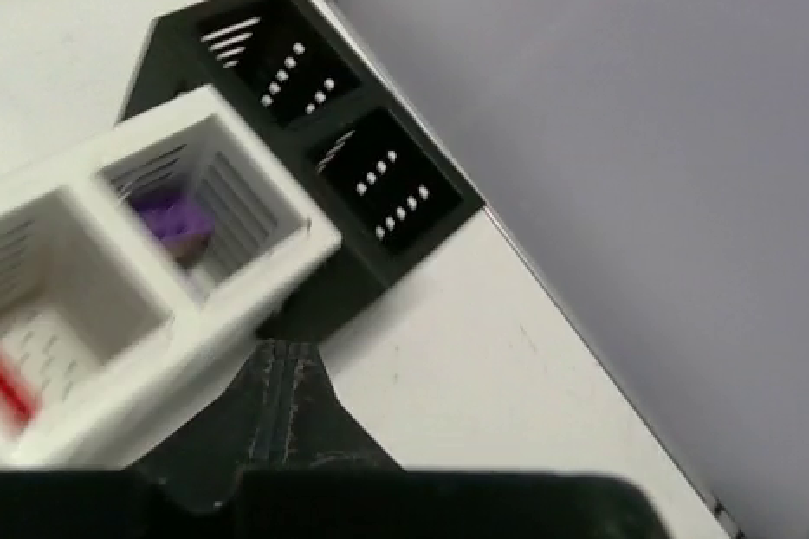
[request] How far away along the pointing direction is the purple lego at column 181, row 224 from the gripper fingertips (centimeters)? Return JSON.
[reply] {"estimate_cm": 18.3}
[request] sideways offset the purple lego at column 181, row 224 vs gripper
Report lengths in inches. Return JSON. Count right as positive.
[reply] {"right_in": -2.7}
